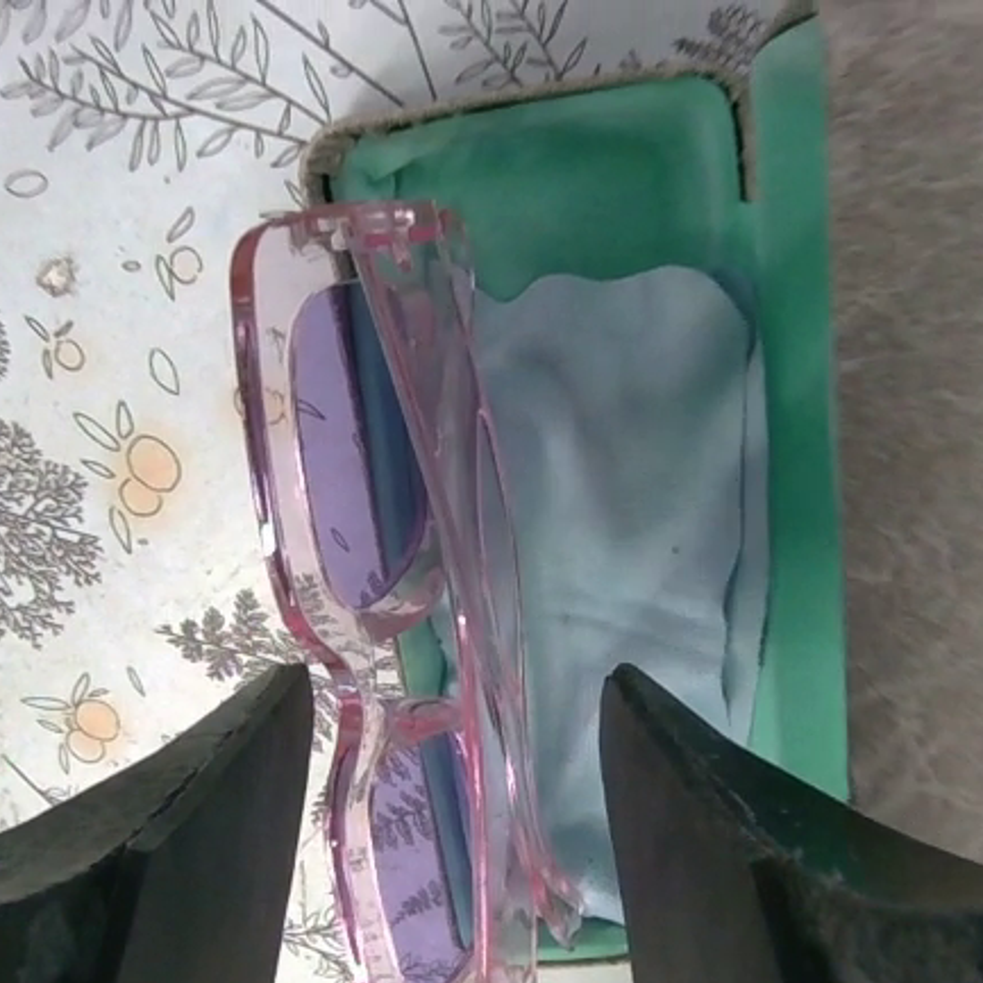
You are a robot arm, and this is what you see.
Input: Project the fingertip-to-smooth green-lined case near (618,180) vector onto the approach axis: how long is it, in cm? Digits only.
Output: 5.5
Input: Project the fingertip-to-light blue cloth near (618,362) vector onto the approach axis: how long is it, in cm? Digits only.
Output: 3.9
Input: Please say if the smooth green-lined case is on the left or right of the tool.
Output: right
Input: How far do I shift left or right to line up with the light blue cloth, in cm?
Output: right by 2.6
